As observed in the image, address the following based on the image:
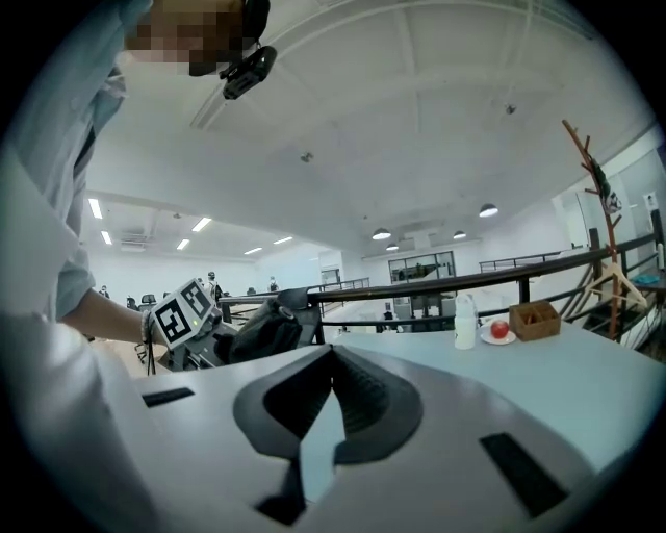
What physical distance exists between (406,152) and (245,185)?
10.596 ft

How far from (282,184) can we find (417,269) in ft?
18.673

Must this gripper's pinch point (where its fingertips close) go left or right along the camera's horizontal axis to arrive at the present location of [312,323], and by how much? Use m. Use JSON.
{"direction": "left", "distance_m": 0.139}

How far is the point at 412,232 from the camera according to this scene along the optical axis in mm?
5981

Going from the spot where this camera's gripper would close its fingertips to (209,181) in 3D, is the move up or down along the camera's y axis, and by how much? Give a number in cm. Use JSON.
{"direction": "up", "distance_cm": 124.4}

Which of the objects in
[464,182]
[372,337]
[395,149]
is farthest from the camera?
[464,182]

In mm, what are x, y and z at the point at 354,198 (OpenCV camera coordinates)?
(525, -1979, 4235)

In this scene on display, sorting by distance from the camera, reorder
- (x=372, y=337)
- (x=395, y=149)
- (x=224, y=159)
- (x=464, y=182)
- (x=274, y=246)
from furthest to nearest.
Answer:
1. (x=274, y=246)
2. (x=464, y=182)
3. (x=395, y=149)
4. (x=224, y=159)
5. (x=372, y=337)

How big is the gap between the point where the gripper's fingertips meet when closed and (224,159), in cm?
290.8

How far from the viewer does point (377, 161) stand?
3001mm

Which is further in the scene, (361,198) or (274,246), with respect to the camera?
(274,246)

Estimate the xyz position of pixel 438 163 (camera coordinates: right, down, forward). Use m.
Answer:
(2.458, -2.487, 2.956)

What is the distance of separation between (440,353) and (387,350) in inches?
8.94

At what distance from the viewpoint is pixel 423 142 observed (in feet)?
7.948

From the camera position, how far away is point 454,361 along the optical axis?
1.395ft

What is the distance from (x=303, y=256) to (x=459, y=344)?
18.425 feet

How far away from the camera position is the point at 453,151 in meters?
2.508

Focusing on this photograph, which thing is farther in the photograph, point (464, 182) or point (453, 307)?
point (453, 307)

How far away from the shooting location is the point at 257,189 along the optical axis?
2378mm

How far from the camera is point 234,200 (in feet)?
6.672

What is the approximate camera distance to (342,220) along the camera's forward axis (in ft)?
16.843

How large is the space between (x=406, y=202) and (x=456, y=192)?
165.3 cm

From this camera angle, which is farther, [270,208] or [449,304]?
[449,304]

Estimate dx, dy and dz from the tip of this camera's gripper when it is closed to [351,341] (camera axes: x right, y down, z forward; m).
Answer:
(0.089, 0.345, 0.686)

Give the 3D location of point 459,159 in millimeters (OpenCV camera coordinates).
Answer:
(2919, -2554, 2696)

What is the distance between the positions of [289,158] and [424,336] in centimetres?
337.2

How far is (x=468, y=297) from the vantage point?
1.641 feet
